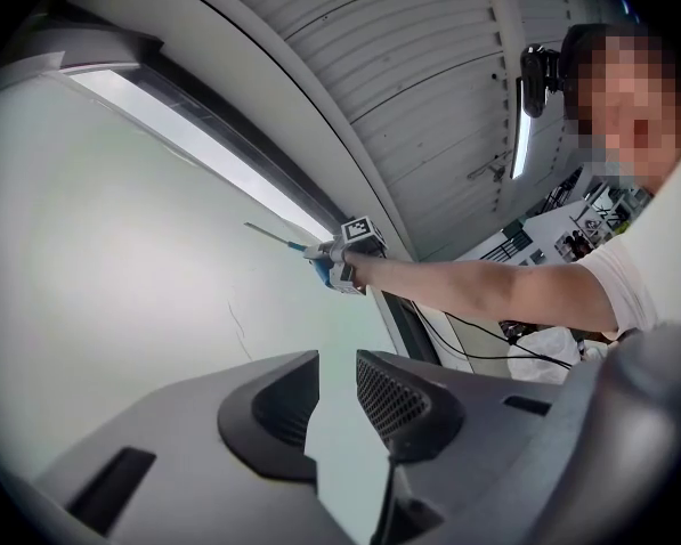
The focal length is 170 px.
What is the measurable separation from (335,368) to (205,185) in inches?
21.73

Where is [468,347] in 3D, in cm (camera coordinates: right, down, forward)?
(123.1, 72.4, 138.2)

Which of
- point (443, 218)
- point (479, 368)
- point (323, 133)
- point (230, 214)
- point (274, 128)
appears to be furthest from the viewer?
point (443, 218)

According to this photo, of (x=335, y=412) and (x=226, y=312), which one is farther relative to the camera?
(x=335, y=412)

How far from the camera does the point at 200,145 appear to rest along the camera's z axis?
492 mm

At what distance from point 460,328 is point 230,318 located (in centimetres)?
190.0

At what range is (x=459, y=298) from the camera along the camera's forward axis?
0.241 metres

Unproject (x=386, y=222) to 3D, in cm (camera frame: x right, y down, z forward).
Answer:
(43.9, -47.6, 159.6)

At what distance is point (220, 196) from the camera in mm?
354

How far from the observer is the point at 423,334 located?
5.243 ft

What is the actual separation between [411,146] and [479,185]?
1401mm

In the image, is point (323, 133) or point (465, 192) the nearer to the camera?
point (323, 133)

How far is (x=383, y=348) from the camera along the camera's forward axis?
0.733 meters

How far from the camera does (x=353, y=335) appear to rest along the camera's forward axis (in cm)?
55.9

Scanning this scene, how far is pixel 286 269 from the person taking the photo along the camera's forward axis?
448mm

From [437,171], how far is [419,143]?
45.7cm

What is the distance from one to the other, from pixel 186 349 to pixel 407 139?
70.82 inches

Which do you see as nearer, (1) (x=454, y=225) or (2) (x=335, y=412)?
(2) (x=335, y=412)

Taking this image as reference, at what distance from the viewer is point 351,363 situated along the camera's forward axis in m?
0.466

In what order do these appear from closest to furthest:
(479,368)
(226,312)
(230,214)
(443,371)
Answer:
(443,371) < (226,312) < (230,214) < (479,368)

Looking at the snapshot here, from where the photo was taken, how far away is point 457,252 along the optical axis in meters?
3.010

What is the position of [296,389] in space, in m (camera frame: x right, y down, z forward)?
(-0.022, 0.058, 0.075)

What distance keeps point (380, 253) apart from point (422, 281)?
136mm
